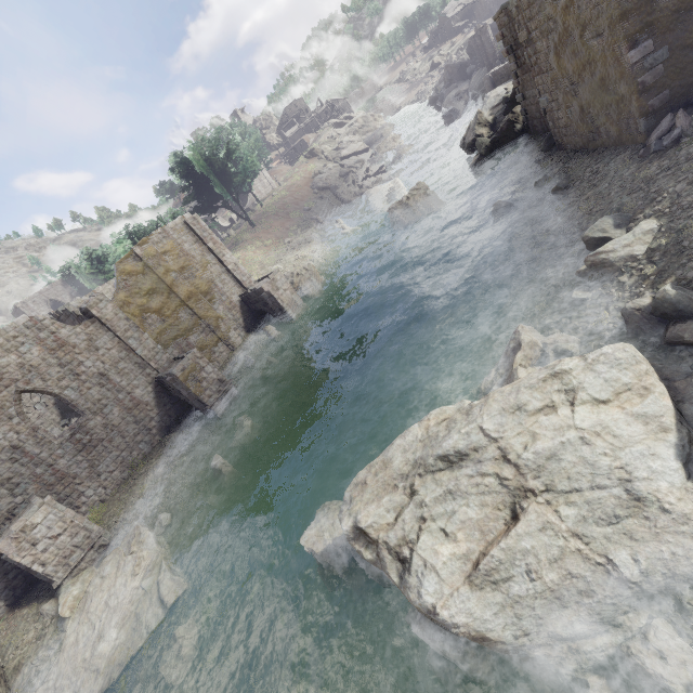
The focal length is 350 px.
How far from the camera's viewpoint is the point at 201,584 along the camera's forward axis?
12.9 metres

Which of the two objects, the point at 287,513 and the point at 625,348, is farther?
the point at 287,513

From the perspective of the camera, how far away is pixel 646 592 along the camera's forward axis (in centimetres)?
571

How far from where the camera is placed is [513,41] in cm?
1845

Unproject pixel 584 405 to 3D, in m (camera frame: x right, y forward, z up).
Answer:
(4.51, 6.57, -1.12)

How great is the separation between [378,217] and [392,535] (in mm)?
31718

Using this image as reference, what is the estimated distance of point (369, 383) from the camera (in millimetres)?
16500

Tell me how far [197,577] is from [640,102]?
76.4 ft

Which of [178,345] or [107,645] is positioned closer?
[107,645]

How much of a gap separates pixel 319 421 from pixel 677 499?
1271 centimetres

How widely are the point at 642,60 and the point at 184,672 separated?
2436cm

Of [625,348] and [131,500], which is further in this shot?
[131,500]

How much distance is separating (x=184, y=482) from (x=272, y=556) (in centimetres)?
797

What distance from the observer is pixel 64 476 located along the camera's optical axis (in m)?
18.0

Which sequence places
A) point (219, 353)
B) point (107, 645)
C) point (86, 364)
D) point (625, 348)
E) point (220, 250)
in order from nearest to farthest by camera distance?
point (625, 348) < point (107, 645) < point (86, 364) < point (219, 353) < point (220, 250)

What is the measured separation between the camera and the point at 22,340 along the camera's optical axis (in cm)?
1788

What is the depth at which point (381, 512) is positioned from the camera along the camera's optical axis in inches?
283

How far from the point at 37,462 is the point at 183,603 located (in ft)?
36.9

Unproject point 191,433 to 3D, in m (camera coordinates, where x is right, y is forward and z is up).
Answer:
(-9.39, 20.94, -5.27)

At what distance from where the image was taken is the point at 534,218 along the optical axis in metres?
15.6

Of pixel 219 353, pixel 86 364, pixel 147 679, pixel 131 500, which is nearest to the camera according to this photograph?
pixel 147 679

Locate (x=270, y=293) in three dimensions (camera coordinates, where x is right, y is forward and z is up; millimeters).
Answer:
(-5749, 26094, 3955)

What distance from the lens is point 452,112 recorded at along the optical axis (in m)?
47.3
